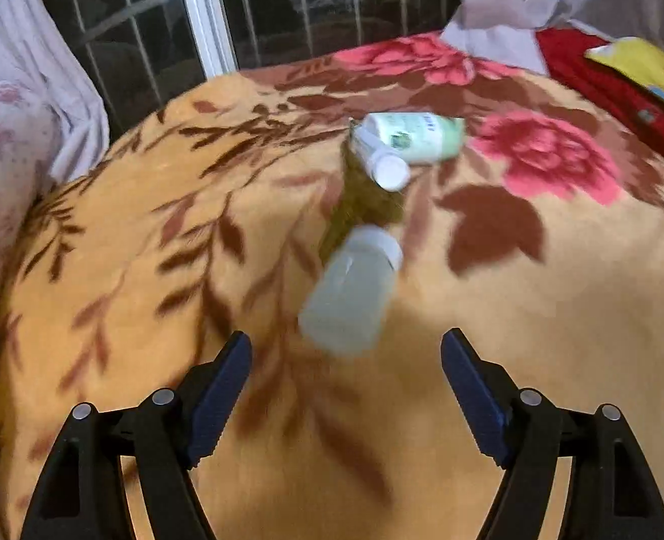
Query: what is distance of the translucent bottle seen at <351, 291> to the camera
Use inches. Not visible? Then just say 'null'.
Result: 6.3 inches
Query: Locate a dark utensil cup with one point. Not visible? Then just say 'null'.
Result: null
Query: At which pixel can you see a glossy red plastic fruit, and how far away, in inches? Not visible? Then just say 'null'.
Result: null
